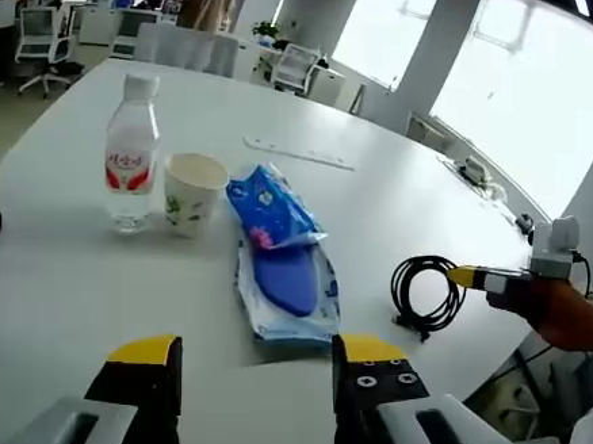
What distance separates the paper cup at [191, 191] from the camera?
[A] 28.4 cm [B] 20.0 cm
A
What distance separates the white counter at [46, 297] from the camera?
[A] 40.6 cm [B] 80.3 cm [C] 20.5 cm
C
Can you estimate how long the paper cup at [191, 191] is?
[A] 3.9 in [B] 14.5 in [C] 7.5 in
A
